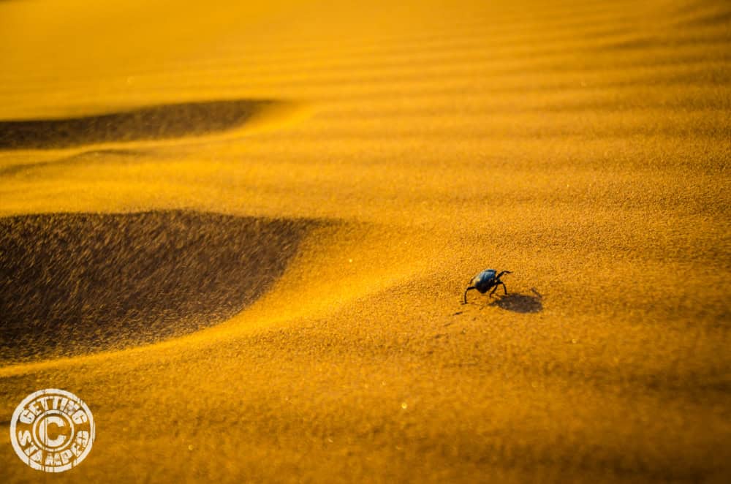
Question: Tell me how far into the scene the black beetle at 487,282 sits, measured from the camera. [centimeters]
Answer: It's 24.4 centimeters away.

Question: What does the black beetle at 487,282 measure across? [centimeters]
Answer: 1.1 centimeters, roughly.

